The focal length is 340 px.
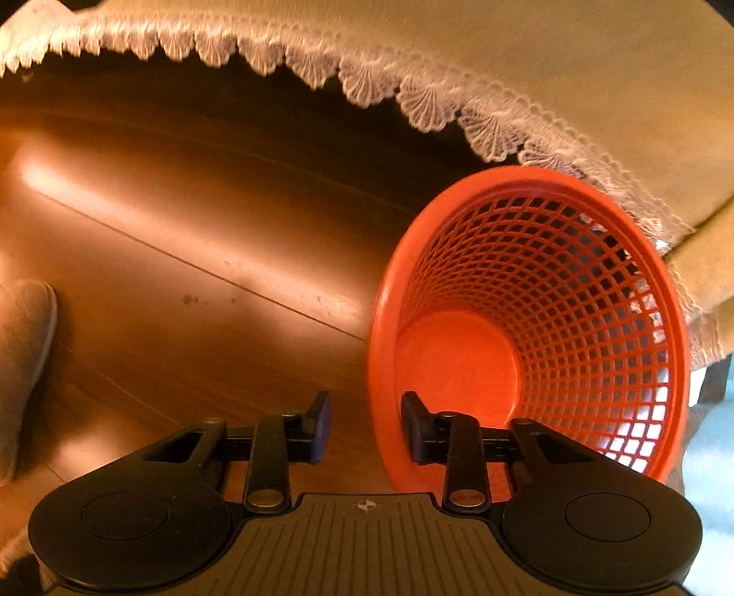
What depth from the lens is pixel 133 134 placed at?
10.15 inches

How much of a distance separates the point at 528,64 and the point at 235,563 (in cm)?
27.8

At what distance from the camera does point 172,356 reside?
26.3 cm

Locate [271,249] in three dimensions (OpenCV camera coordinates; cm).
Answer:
(-7.2, -5.2, 26.9)

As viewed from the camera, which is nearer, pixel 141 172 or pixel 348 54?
pixel 348 54

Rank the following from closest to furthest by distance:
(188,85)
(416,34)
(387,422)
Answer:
(387,422)
(416,34)
(188,85)

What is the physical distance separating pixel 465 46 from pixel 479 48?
10mm

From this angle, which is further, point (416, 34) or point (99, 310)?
point (99, 310)

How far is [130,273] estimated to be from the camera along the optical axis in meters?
0.265

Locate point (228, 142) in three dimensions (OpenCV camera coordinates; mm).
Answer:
(-119, -155, 267)

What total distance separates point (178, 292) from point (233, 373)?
3.46 inches

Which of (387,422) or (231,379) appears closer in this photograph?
(387,422)

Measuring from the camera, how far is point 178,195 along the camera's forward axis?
0.264 metres

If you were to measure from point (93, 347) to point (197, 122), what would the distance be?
0.785 feet

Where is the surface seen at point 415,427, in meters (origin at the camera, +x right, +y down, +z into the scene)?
(0.015, 0.031, 0.088)

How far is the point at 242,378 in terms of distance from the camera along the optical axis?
0.871 ft

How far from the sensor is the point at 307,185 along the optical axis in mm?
276

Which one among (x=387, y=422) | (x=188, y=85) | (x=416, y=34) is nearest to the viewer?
(x=387, y=422)

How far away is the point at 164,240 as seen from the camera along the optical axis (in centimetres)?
26.4

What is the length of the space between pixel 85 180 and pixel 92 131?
60 mm

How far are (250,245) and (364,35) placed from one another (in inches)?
7.75

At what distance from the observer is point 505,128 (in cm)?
21.8

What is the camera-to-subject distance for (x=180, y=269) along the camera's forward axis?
270 millimetres
